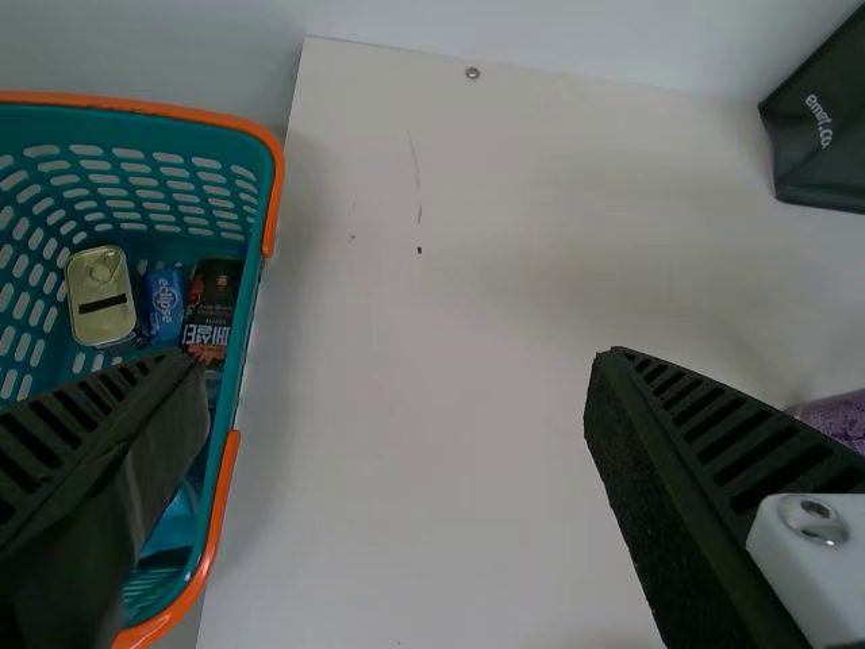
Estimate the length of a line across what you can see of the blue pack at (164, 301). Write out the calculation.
Physical span ≈ 7.5 cm
Edges: (164, 269), (164, 341)
Apparent span = 341 - 269 = 72 px
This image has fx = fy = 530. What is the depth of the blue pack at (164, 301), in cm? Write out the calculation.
Distance from the camera = focal length * physical span / apparent span = 530 * 7.5 / 72 = 55.2 cm
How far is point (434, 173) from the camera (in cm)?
48.4
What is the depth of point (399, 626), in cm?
35.9
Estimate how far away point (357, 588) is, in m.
0.364
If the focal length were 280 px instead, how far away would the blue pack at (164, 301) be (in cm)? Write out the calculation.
Distance from the camera = focal length * physical span / apparent span = 280 * 7.5 / 72 = 29.2 cm
